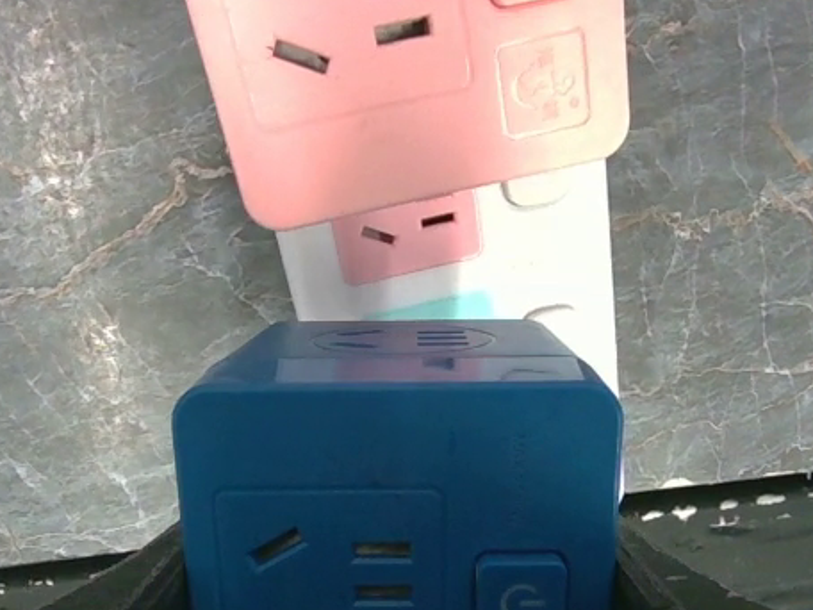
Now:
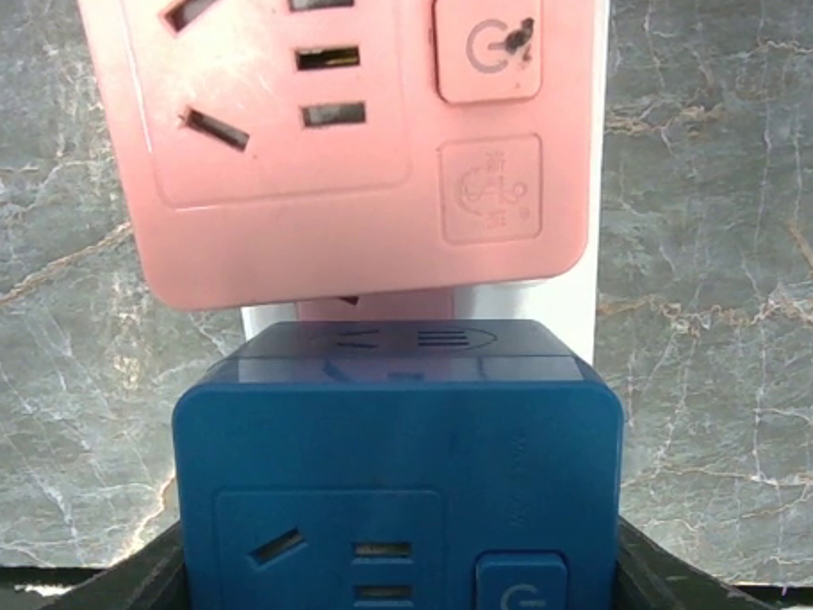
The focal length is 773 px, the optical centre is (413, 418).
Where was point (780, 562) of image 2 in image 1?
[801, 449]
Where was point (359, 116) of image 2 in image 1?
[424, 30]
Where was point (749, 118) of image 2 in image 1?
[722, 26]
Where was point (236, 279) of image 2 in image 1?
[326, 191]
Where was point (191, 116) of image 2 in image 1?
[277, 47]
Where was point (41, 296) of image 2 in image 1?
[88, 286]
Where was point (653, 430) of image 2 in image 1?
[670, 337]
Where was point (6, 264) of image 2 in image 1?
[51, 259]
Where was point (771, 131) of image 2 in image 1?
[743, 36]
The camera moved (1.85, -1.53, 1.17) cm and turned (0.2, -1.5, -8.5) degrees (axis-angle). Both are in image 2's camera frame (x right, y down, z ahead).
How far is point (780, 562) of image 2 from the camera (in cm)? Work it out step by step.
Same point in image 1: (801, 449)
Lens distortion: small
With the camera's turn undone = (801, 449) rotated by (-0.2, 1.5, 8.5) degrees = (817, 511)
Disparity in y = 511 − 562 = -51 px
Pixels from centre = 511 − 418 = 93 px
Depth = (focal length × move down − pixels from centre × move ahead) / disparity = (773 × (-1.53) − 93 × 1.17) / (-51) = (-1182.69 − 108.81) / (-51) = -1291.5 / (-51) = 25.3 cm
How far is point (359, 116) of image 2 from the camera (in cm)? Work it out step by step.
Same point in image 1: (424, 30)
Lens distortion: small
With the camera's turn undone = (424, 30) rotated by (-0.2, 1.5, 8.5) degrees = (501, 40)
Disparity in x = 501 − 359 = 142 px
Pixels from centre = 501 − 413 = 88 px
Depth = (focal length × move right − pixels from centre × move ahead) / disparity = (773 × 1.85 − 88 × 1.17) / 142 = (1430.05 − 102.96) / 142 = 1327.09 / 142 = 9.3 cm
